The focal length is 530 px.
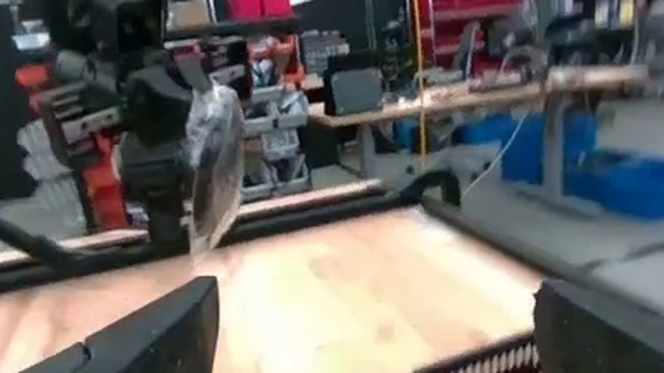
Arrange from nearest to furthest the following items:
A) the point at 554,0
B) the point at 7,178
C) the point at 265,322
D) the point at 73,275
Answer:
1. the point at 265,322
2. the point at 73,275
3. the point at 7,178
4. the point at 554,0

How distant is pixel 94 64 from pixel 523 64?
300.6cm

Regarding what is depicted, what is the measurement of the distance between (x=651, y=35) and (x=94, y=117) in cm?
600.3

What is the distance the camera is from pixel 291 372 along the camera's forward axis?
0.431 meters

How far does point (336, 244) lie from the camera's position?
0.694 m

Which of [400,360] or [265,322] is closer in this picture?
[400,360]

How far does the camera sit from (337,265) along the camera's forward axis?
63.0 centimetres

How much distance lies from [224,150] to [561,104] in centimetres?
299.6

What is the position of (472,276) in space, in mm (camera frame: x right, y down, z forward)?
(149, 97, 564)

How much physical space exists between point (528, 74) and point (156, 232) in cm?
260.5

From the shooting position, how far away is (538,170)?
330.8cm

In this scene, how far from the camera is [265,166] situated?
242.9 centimetres

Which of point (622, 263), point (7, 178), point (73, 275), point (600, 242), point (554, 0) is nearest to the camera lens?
point (73, 275)

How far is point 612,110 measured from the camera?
17.512 feet

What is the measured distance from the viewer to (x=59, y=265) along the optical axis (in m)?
0.667

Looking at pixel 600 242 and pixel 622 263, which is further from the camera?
pixel 600 242

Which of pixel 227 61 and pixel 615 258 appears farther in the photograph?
pixel 615 258

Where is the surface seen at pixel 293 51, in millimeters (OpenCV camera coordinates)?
(-174, -599, 2382)

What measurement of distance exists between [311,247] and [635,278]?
6.753ft

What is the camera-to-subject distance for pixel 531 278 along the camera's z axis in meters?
0.545

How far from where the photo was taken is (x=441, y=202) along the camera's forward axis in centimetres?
76.4

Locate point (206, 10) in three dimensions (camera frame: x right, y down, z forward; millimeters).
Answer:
(-542, -754, 2289)

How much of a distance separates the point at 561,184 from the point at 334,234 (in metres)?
2.769
